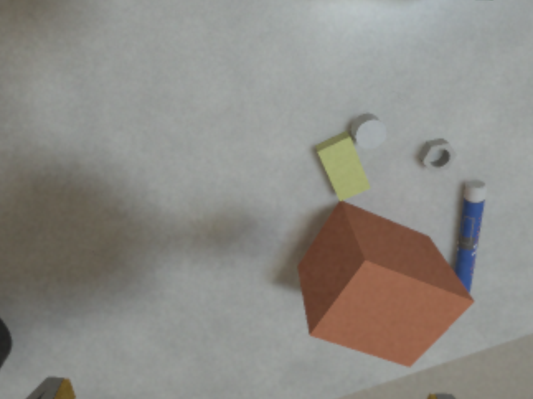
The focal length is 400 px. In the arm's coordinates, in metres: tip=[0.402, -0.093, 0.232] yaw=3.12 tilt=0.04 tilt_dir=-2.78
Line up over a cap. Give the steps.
Cap: pixel (368, 131)
Going straight down, the gripper lands at: (246, 176)
Error right in the image ≈ 0.063 m
Error up in the image ≈ 0.033 m
Image right, in the arm's axes = (cos(yaw), sin(yaw)) = (cos(3.12), sin(3.12)) = (-1.000, 0.022)
Image up, in the arm's axes = (-sin(yaw), cos(yaw)) = (-0.022, -1.000)
Move = error right · image right + error up · image up = 0.063 · (-1.000, 0.022) + 0.033 · (-0.022, -1.000) = (-0.064, -0.032) m
New position = tip + move = (0.402, -0.093) + (-0.064, -0.032) = (0.338, -0.125) m
Length of the move = √((-0.064)² + (-0.032)²) = 0.072 m
Lined up already (within 0.02 m)? 0.072 ≥ 0.02, so no
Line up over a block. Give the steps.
Block: pixel (342, 165)
Going straight down, the gripper lands at: (246, 176)
Error right in the image ≈ 0.053 m
Error up in the image ≈ 0.013 m
Image right, in the arm's axes = (cos(yaw), sin(yaw)) = (cos(3.12), sin(3.12)) = (-1.000, 0.022)
Image up, in the arm's axes = (-sin(yaw), cos(yaw)) = (-0.022, -1.000)
Move = error right · image right + error up · image up = 0.053 · (-1.000, 0.022) + 0.013 · (-0.022, -1.000) = (-0.053, -0.012) m
New position = tip + move = (0.402, -0.093) + (-0.053, -0.012) = (0.349, -0.105) m
Length of the move = √((-0.053)² + (-0.012)²) = 0.054 m
Lined up already (within 0.02 m)? 0.054 ≥ 0.02, so no
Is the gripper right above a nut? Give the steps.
Nut: pixel (443, 160)
Going straight down, the gripper lands at: (246, 176)
Error right in the image ≈ 0.111 m
Error up in the image ≈ 0.015 m
Image right, in the arm's axes = (cos(yaw), sin(yaw)) = (cos(3.12), sin(3.12)) = (-1.000, 0.022)
Image up, in the arm's axes = (-sin(yaw), cos(yaw)) = (-0.022, -1.000)
Move = error right · image right + error up · image up = 0.111 · (-1.000, 0.022) + 0.015 · (-0.022, -1.000) = (-0.111, -0.013) m
New position = tip + move = (0.402, -0.093) + (-0.111, -0.013) = (0.291, -0.106) m
Length of the move = √((-0.111)² + (-0.013)²) = 0.112 m
Lined up (within 0.02 m)? 0.112 ≥ 0.02, so no
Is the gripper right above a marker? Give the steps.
Marker: pixel (469, 231)
Going straight down, the gripper lands at: (246, 176)
Error right in the image ≈ 0.138 m
Error up in the image ≈ -0.029 m
Image right, in the arm's axes = (cos(yaw), sin(yaw)) = (cos(3.12), sin(3.12)) = (-1.000, 0.022)
Image up, in the arm's axes = (-sin(yaw), cos(yaw)) = (-0.022, -1.000)
Move = error right · image right + error up · image up = 0.138 · (-1.000, 0.022) + (-0.029) · (-0.022, -1.000) = (-0.137, 0.032) m
New position = tip + move = (0.402, -0.093) + (-0.137, 0.032) = (0.265, -0.061) m
Length of the move = √((-0.137)² + 0.032²) = 0.141 m
Lined up (within 0.02 m)? 0.141 ≥ 0.02, so no
